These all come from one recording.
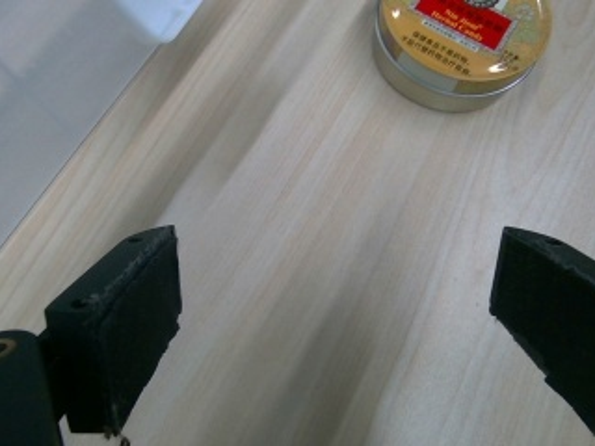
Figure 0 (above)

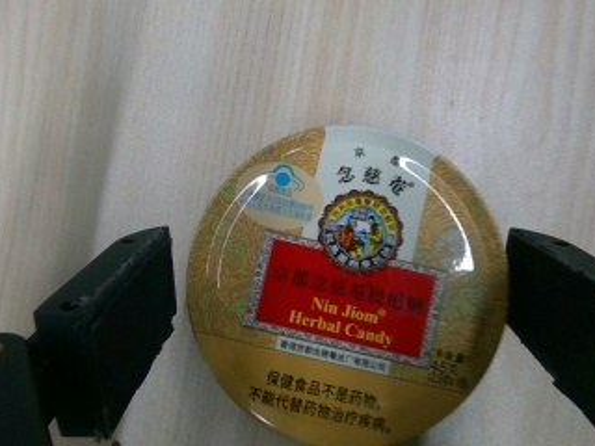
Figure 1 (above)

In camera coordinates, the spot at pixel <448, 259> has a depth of 3.4 inches.
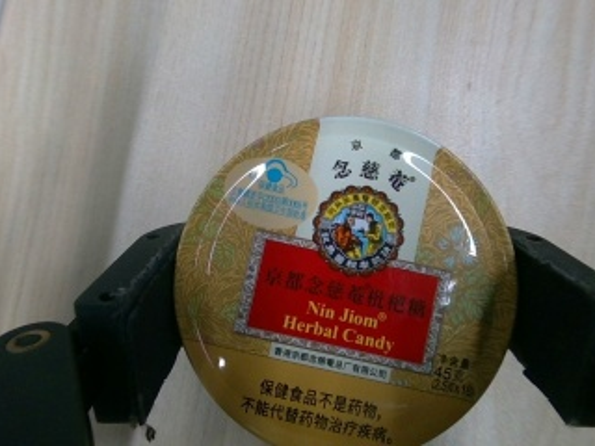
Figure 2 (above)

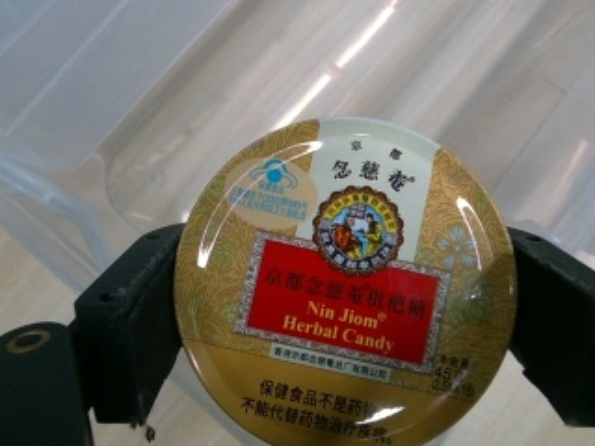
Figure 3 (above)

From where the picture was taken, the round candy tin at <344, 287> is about 3.1 inches away.
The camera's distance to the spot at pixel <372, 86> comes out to 8.9 inches.
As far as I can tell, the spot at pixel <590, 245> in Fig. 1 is 4.4 inches from the camera.
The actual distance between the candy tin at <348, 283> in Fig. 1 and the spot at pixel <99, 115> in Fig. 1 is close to 3.3 inches.
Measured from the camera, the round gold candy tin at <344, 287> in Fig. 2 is 3.1 inches away.
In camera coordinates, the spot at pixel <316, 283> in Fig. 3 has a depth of 3.1 inches.
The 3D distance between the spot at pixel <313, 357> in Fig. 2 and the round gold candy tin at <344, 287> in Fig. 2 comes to 0.6 inches.
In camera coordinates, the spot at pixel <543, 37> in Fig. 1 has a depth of 4.5 inches.
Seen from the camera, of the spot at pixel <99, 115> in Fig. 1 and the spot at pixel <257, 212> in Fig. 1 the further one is the spot at pixel <99, 115> in Fig. 1.
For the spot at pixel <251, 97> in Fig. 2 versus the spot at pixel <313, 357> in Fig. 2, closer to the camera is the spot at pixel <313, 357> in Fig. 2.
